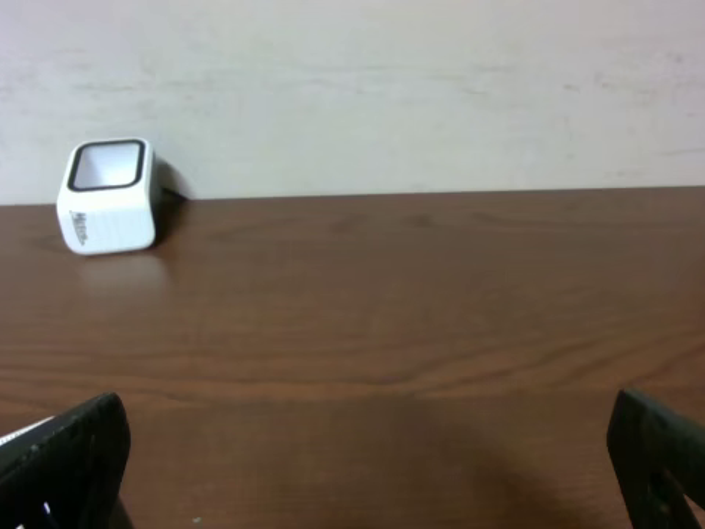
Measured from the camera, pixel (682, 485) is seven centimetres away.
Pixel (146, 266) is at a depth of forty-seven centimetres.
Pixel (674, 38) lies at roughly fifty centimetres from the camera.
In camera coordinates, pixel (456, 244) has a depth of forty-eight centimetres.
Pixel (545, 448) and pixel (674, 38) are forty-eight centimetres apart.
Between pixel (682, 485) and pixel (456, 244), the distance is forty-two centimetres.
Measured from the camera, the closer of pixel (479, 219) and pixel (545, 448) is pixel (545, 448).
